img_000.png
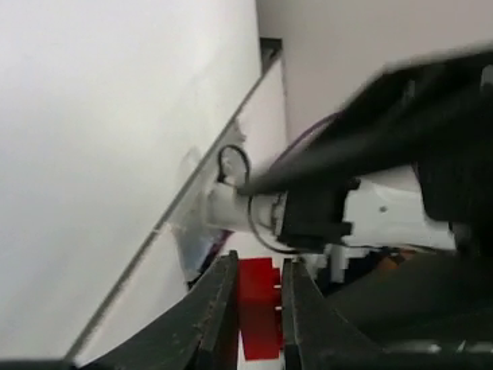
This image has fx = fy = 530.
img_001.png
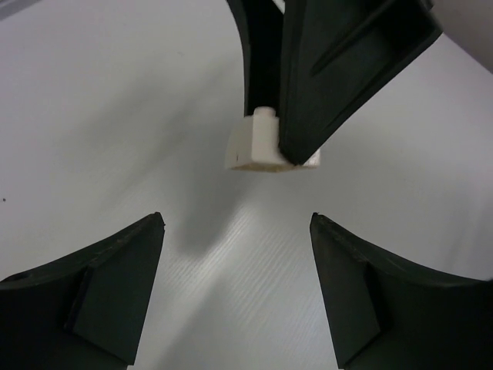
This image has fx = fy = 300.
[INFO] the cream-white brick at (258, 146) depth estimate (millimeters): 123
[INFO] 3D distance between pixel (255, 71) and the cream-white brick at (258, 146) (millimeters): 66
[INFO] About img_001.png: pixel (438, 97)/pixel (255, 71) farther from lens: pixel (438, 97)
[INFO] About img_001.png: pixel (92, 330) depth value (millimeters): 84
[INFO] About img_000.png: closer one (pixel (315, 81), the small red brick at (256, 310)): small red brick at (256, 310)
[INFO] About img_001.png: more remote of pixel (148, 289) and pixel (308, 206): pixel (308, 206)
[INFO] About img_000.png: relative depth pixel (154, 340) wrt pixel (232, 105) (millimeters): -578
